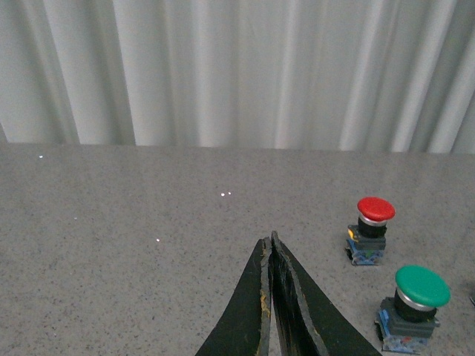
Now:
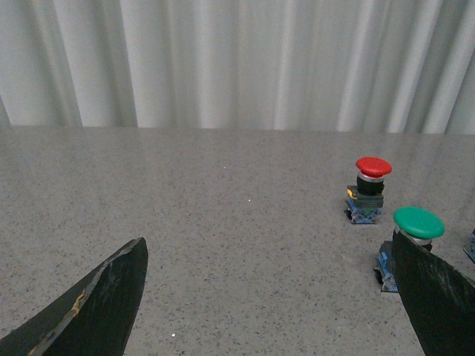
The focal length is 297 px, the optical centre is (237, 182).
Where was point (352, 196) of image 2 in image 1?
[353, 238]
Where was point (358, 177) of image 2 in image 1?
[360, 219]
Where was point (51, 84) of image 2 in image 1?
[48, 101]
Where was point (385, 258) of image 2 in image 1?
[386, 317]
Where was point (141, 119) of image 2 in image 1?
[139, 136]
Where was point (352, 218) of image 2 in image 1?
[352, 259]
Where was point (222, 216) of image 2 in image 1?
[218, 255]
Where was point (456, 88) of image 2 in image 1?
[464, 107]
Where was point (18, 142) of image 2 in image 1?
[13, 162]
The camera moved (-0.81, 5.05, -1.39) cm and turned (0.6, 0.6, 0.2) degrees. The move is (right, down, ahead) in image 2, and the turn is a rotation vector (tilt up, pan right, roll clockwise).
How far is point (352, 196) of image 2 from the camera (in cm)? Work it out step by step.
In image 1: (353, 238)
Lens distortion: small
Without the rotation = (353, 238) rotated by (-0.6, -0.6, -0.2) degrees = (350, 241)
Disparity in y = 241 − 196 = 45 px
Pixels from centre = 241 − 182 = 59 px
Depth = (focal length × move down − pixels from centre × move ahead) / disparity = (297 × 5.05 − 59 × (-1.39)) / 45 = (1499.85 − (-82.01)) / 45 = 1581.86 / 45 = 35.2 cm
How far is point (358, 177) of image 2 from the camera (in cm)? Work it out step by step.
In image 1: (360, 219)
Lens distortion: small
Without the rotation = (360, 219) rotated by (-0.6, -0.6, -0.2) degrees = (357, 222)
Disparity in y = 222 − 177 = 45 px
Pixels from centre = 222 − 182 = 40 px
Depth = (focal length × move down − pixels from centre × move ahead) / disparity = (297 × 5.05 − 40 × (-1.39)) / 45 = (1499.85 − (-55.6)) / 45 = 1555.45 / 45 = 34.6 cm
